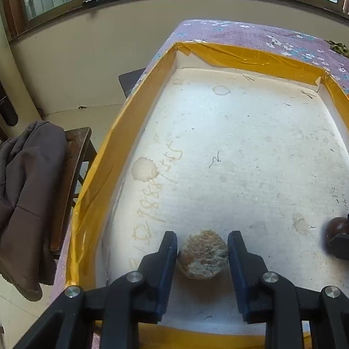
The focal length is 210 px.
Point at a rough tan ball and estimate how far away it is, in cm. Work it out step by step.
Location: (203, 253)
Opposite edges: (201, 280), (204, 229)
Span in pixels = √((204 - 201)² + (280 - 229)²) = 51 px
Physical span ≈ 2.9 cm
Depth = focal length · physical span / span in pixels = 210 · 2.9 / 51 = 11.9 cm
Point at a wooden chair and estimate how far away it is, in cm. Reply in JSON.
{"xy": [75, 166], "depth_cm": 52.5}
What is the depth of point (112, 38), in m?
1.043
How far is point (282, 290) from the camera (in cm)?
6.9
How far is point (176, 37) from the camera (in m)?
0.398
